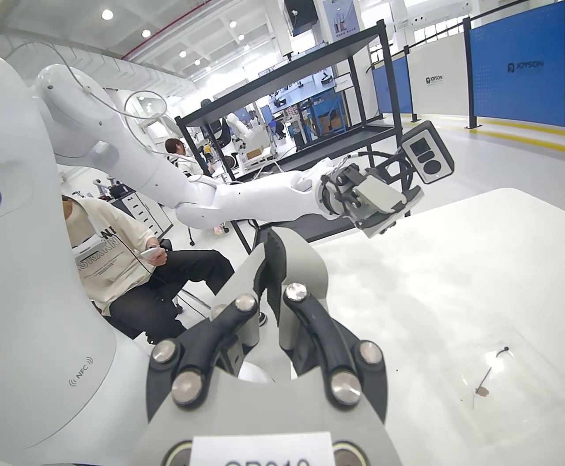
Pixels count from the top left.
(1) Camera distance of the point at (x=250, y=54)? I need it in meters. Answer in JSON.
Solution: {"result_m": 4.21}
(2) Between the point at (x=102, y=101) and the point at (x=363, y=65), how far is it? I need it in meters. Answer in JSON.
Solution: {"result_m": 2.37}
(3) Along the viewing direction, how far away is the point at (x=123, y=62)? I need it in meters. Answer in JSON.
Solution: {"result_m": 3.07}
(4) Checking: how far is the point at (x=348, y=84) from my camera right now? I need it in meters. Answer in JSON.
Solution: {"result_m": 2.08}
